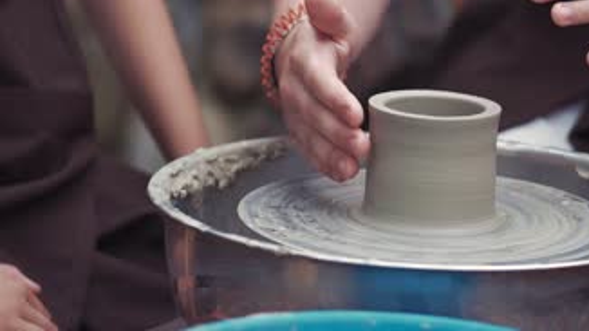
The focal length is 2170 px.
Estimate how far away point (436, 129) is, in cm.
152.4
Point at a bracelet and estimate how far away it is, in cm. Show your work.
Pixel: (273, 47)
Opposite edges: (264, 94), (300, 2)
Span in pixels = √((300 - 264)² + (94 - 2)²) = 99 px
Real span ≈ 7.9 cm
Depth = focal length × real span / span in pixels = 2170 × 7.9 / 99 = 173.2 cm
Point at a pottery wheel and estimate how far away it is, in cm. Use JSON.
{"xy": [495, 241], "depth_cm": 154.2}
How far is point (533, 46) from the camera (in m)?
1.978
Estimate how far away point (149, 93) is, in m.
2.081
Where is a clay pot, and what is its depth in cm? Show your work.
Pixel: (432, 160)
Opposite edges: (427, 225), (438, 91)
Span in pixels = √((438 - 427)² + (225 - 91)²) = 134 px
Real span ≈ 9.6 cm
Depth = focal length × real span / span in pixels = 2170 × 9.6 / 134 = 155.5 cm
